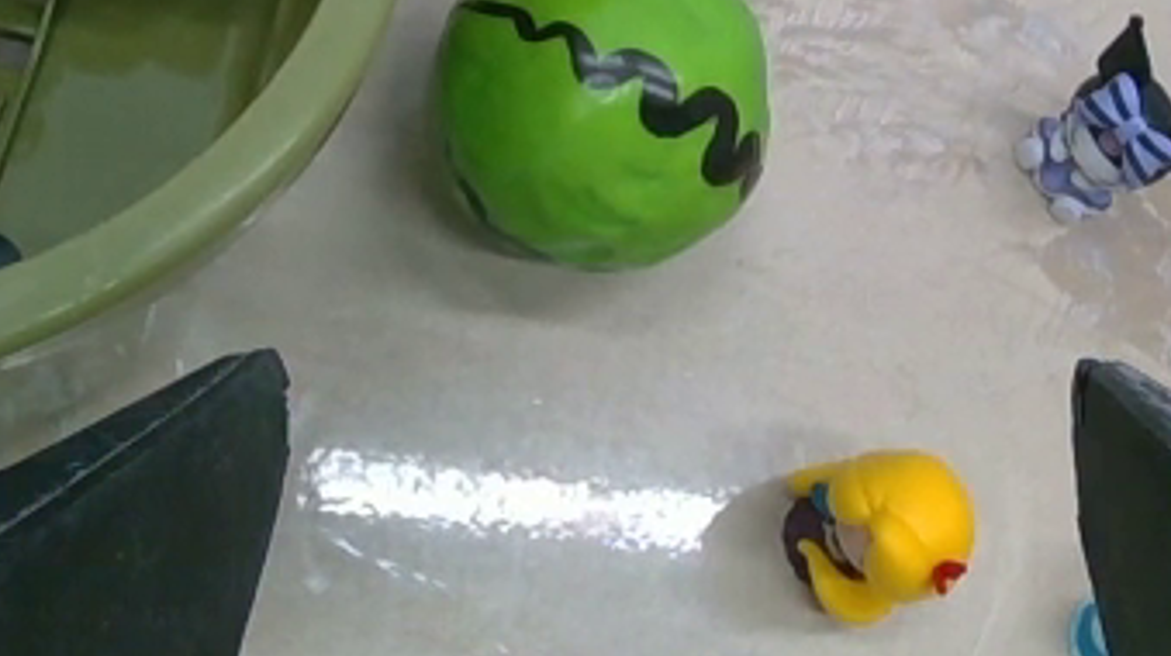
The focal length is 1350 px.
Tell me the width of the yellow toy at pixel (875, 533) in the real world. Give it in cm.
3.4 centimeters
Estimate how far from the lens the yellow toy at pixel (875, 533) is. Give it in cm.
30.5 centimeters
